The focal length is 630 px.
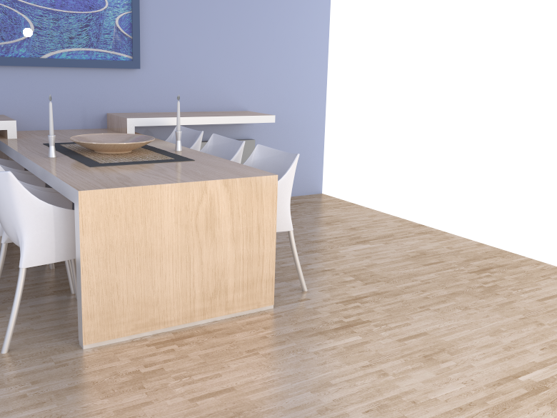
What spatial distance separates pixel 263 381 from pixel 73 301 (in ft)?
4.26

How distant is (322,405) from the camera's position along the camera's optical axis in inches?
96.2

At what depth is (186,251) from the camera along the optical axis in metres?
3.02

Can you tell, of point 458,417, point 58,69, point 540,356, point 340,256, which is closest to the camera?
point 458,417

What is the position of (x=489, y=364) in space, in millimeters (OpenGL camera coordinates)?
(934, -685, -2820)

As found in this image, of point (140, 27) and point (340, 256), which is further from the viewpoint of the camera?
point (140, 27)

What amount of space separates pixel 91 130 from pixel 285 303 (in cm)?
235

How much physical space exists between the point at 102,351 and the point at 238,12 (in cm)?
355

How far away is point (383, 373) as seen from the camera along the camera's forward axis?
8.89 ft

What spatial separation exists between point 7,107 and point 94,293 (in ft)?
7.96

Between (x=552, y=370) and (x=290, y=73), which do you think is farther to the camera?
(x=290, y=73)

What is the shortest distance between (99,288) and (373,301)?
1.50 meters

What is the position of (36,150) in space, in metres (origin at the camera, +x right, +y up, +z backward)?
(-1.44, 0.35, -3.78)

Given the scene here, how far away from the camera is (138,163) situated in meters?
3.41

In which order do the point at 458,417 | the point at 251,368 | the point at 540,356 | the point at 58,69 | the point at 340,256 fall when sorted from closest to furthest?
the point at 458,417 < the point at 251,368 < the point at 540,356 < the point at 340,256 < the point at 58,69

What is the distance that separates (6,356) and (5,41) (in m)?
2.60

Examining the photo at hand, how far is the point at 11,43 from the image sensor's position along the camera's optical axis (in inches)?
177

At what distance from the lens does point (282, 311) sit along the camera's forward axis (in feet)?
10.9

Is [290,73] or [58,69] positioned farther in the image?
[290,73]

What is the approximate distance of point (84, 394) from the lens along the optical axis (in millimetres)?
2476

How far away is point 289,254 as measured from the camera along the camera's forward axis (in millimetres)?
4337

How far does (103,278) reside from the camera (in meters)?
2.82

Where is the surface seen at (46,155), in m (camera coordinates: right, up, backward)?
(-1.32, 0.30, -3.60)
